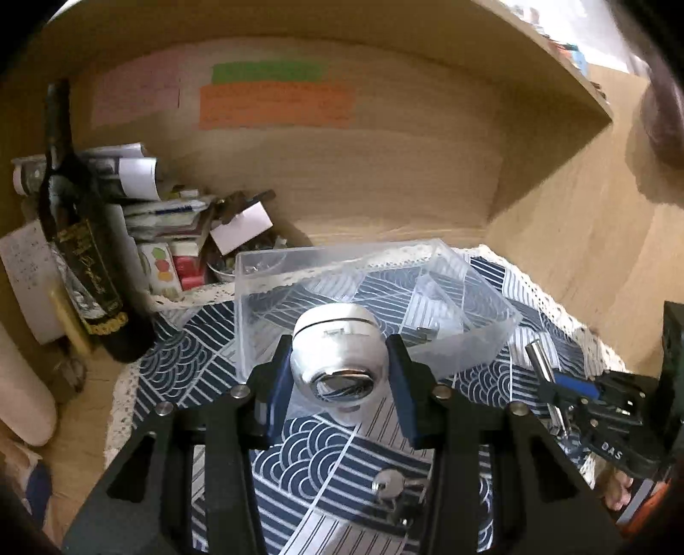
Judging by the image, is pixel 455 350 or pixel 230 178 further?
pixel 230 178

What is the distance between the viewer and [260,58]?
0.765ft

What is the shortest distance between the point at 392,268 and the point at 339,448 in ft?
0.88

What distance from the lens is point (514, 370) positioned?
0.819 feet

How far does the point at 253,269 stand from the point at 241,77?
24.8 cm

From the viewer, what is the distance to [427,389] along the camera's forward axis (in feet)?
0.26

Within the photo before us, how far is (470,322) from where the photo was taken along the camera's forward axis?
11.54 inches

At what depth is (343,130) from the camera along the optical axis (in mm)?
325

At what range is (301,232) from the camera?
397mm

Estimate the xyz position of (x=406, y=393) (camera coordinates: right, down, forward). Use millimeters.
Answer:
(22, 40, 80)

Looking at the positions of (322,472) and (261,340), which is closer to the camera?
(322,472)

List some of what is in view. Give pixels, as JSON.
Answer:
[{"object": "dark wine bottle", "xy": [81, 255]}, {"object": "clear plastic bin", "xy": [478, 316]}]

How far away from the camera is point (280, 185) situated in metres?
0.35

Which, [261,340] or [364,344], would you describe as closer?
[364,344]

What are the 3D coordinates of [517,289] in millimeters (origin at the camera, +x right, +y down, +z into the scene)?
(304, 23, 382)

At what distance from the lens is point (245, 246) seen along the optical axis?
309 mm

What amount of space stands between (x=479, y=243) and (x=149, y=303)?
23.12 inches

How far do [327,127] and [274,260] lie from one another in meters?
0.20
